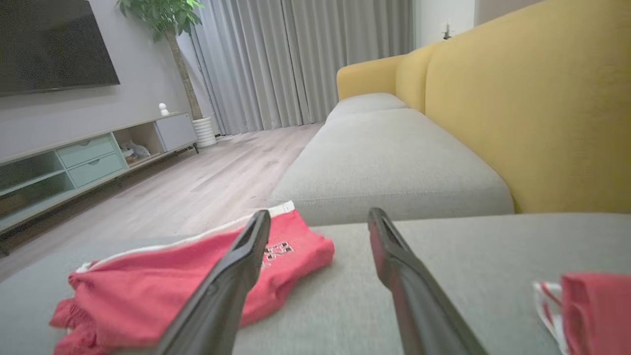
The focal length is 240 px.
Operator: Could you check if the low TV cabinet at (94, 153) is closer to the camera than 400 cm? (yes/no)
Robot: yes
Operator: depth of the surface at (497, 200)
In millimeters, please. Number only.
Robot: 488
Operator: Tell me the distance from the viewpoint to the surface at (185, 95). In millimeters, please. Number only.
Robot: 3184
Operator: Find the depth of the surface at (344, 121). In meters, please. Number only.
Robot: 1.222
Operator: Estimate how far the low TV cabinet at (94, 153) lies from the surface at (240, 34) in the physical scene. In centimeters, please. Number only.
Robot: 248.0
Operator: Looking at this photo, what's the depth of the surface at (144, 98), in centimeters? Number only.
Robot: 260.6
